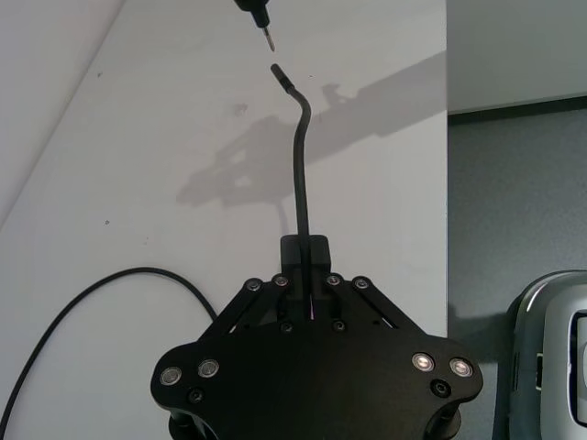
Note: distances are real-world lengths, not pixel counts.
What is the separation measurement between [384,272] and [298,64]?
9.92 inches

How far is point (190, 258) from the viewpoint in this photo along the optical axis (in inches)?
12.19

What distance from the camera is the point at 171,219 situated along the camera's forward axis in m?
0.337

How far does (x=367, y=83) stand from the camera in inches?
14.05

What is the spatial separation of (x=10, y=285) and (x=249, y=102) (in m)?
0.295

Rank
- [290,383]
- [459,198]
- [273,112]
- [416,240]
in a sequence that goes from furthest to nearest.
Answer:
[459,198], [273,112], [416,240], [290,383]

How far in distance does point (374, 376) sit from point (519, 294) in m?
0.854

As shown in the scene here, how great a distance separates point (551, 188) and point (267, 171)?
86.2 cm

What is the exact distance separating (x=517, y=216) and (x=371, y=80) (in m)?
0.707

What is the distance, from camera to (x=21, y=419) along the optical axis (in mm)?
269

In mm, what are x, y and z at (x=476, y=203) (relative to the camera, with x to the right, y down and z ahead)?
(460, -29, 912)

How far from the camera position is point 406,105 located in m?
0.329

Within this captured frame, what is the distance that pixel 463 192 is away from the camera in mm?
934

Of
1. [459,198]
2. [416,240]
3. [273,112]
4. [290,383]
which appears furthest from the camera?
[459,198]

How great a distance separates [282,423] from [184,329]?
0.701 feet

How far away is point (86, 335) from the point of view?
299 mm

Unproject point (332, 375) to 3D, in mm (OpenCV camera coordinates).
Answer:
(10, 42, 94)

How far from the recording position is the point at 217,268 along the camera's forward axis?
298 millimetres

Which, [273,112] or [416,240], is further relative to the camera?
[273,112]

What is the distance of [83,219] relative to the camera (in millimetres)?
365

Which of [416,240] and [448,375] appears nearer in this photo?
[448,375]

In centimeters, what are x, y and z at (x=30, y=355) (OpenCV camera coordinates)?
(-22.2, 11.8, 30.1)
